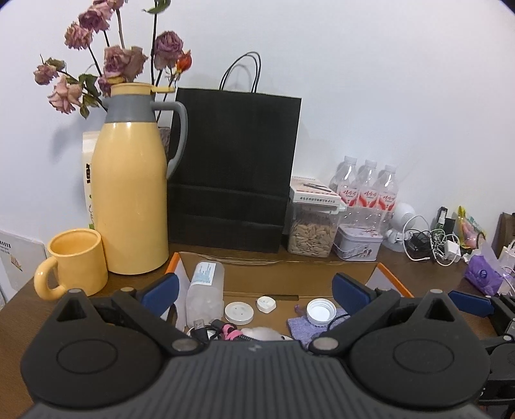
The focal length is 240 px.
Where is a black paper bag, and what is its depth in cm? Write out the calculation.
Location: (234, 168)
Edge pixels: (224, 249), (239, 91)
Size in pixels = √((239 - 224)² + (249 - 91)²) = 159 px
Actual size ≈ 32.8 cm
Depth = focal length × actual size / size in pixels = 240 × 32.8 / 159 = 49.5 cm
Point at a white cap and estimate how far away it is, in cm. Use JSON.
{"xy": [320, 311], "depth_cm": 30.0}
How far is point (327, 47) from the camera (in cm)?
47.9
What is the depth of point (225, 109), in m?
0.439
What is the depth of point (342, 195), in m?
0.556
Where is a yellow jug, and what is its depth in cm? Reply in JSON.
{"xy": [130, 196], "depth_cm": 32.9}
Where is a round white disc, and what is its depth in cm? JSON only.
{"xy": [239, 313], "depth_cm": 31.3}
